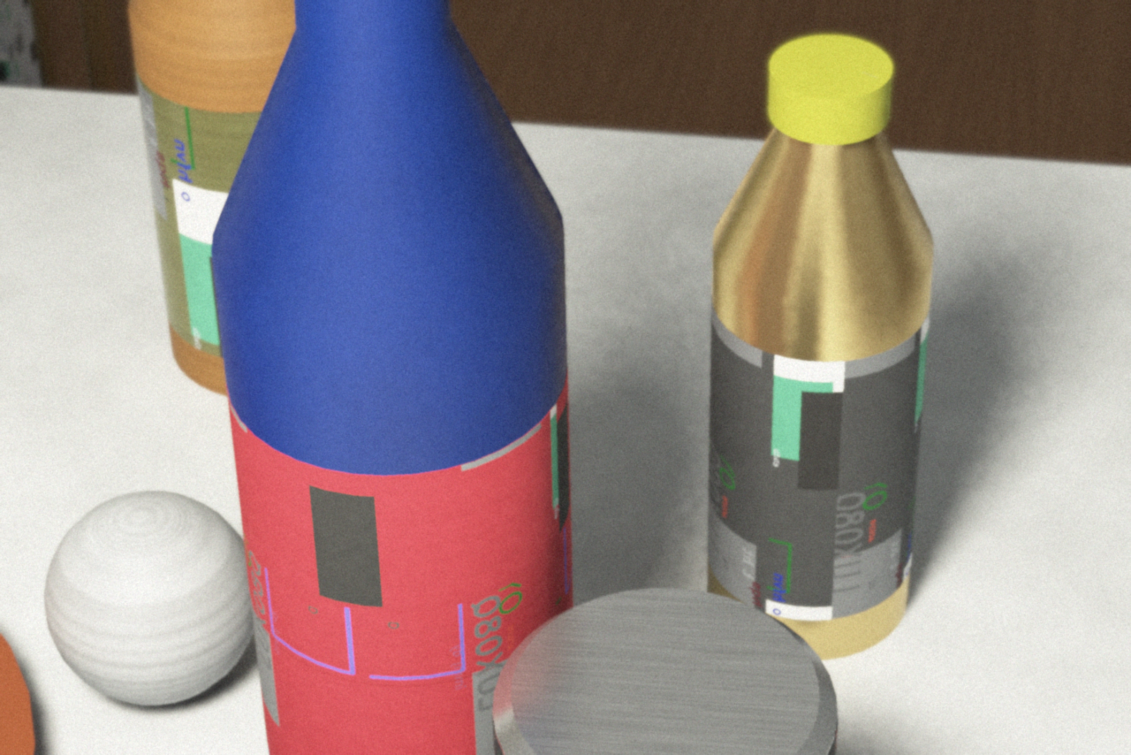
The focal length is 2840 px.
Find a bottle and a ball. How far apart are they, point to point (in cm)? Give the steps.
Bottle: pixel (819, 358), depth ≈ 71.1 cm
Ball: pixel (149, 598), depth ≈ 72.9 cm
Offset across the image ≈ 18.1 cm
Depth offset = 72.9 − 71.1 = 1.8 cm
Distance = √(offset across the image² + depth offset²) = √(18.1² + 1.8²) = 18.2 cm
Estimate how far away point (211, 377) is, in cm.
87.0
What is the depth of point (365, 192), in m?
0.574
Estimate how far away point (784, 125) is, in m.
0.691
